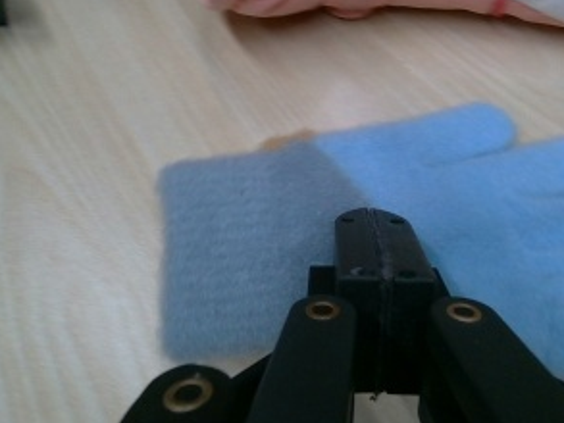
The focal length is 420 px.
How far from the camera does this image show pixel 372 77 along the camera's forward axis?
0.472ft

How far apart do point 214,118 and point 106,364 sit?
8.1 centimetres

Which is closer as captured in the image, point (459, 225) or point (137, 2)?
point (459, 225)

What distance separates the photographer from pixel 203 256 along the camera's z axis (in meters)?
0.125

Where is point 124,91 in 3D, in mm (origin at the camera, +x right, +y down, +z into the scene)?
(-55, -43, 155)

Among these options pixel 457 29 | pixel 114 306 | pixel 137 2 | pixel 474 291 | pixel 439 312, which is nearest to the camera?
pixel 439 312

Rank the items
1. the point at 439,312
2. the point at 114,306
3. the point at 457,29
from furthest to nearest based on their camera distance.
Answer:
the point at 457,29 > the point at 114,306 > the point at 439,312

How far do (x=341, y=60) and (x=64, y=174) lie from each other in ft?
0.331

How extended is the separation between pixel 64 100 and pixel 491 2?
15.3 centimetres

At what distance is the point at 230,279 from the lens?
12.1 centimetres

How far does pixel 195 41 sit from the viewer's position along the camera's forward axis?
0.527 feet

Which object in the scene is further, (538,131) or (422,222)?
(538,131)

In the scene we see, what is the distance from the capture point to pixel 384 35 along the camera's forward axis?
0.151 m

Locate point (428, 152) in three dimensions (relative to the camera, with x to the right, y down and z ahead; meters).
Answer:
(0.040, -0.016, 0.112)

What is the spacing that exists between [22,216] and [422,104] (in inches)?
5.25

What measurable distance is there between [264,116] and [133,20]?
73mm

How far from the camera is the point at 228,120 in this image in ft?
0.472

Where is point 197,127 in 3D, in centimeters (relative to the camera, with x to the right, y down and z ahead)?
(-2.8, -2.8, 14.4)

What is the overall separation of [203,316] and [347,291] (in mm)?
57

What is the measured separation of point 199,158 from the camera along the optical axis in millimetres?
139

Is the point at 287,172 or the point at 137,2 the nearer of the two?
the point at 287,172

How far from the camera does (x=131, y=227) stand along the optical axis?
132mm

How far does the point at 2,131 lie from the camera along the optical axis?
155mm
